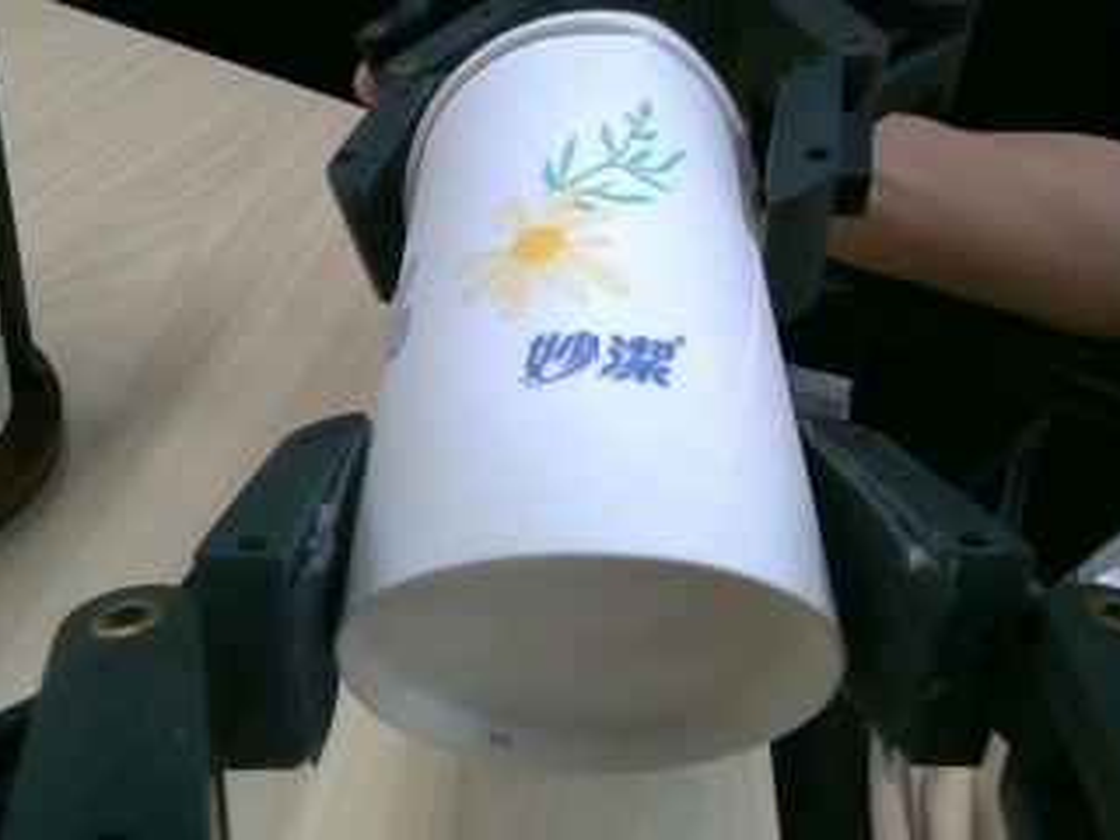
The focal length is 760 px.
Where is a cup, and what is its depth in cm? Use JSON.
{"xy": [589, 624], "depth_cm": 7.2}
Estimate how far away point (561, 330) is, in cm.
7.4
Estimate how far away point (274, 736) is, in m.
0.072
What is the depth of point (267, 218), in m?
0.339
